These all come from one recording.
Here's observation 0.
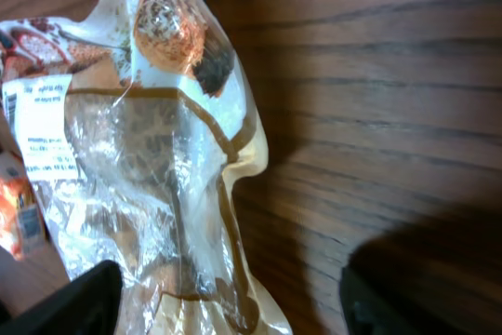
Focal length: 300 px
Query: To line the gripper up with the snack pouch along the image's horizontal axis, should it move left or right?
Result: left
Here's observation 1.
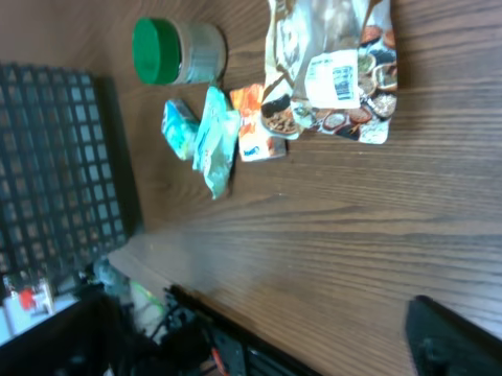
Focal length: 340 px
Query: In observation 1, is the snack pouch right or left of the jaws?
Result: right
